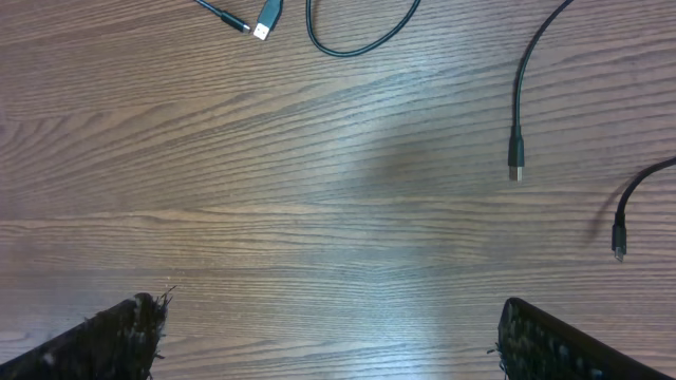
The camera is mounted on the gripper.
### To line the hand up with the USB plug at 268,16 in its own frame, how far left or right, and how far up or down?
2.6 in to the left, 3.4 in up

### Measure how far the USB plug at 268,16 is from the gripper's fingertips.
12.5 in

